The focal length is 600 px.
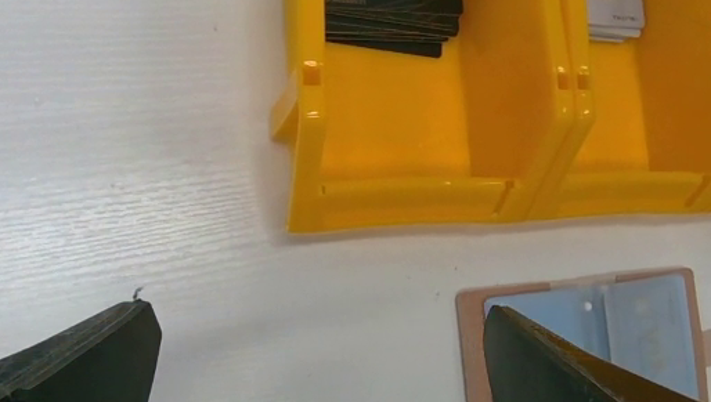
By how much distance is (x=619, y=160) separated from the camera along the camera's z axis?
14.28 inches

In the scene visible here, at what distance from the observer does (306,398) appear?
0.286 m

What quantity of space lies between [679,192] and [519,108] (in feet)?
0.364

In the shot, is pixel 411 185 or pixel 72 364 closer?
pixel 72 364

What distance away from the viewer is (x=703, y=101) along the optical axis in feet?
1.126

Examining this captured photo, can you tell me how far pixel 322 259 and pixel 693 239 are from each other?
0.237 meters

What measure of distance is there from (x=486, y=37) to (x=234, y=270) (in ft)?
0.572

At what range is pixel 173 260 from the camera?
0.277 m

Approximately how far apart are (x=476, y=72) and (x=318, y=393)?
7.27 inches

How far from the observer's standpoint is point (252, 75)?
0.302 meters

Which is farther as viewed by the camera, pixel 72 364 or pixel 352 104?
pixel 352 104

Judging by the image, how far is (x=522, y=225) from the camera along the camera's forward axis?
1.108 feet

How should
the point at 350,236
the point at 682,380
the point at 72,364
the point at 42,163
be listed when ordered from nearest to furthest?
1. the point at 72,364
2. the point at 42,163
3. the point at 350,236
4. the point at 682,380

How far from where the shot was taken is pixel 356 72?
0.318m

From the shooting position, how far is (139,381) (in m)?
0.132

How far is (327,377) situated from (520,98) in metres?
0.163

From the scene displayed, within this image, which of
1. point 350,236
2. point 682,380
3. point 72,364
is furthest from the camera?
point 682,380

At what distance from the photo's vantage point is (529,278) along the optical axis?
0.334 meters

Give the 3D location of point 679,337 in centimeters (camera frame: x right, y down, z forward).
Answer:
(19.2, 8.2, 35.5)

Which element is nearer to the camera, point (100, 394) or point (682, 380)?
point (100, 394)

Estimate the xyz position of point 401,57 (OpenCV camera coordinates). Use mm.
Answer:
(24, -76, 328)

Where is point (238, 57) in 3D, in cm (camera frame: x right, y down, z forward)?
(-5.8, -7.1, 30.1)

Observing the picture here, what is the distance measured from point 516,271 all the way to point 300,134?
6.41 inches
